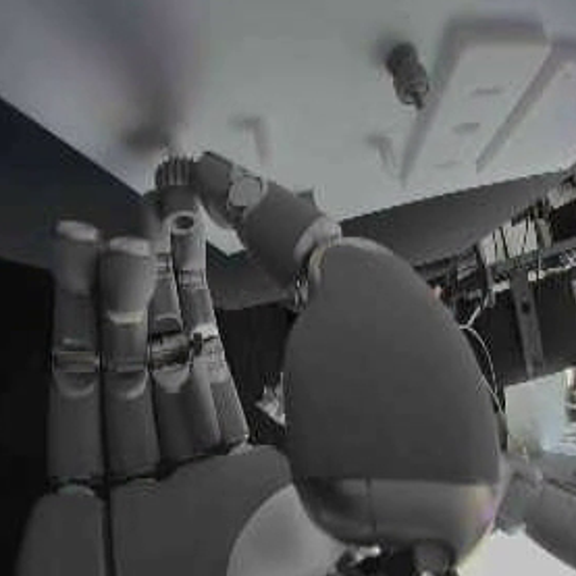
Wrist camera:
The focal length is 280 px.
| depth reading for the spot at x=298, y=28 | 7.8 cm |
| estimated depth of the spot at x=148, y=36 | 6.6 cm |
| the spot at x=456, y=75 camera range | 9.7 cm |
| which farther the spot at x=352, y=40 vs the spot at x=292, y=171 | the spot at x=292, y=171 |
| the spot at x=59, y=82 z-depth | 6.4 cm |
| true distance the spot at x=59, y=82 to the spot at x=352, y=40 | 10.4 cm |
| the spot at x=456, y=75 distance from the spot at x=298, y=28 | 7.2 cm |
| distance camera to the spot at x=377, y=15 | 7.7 cm |
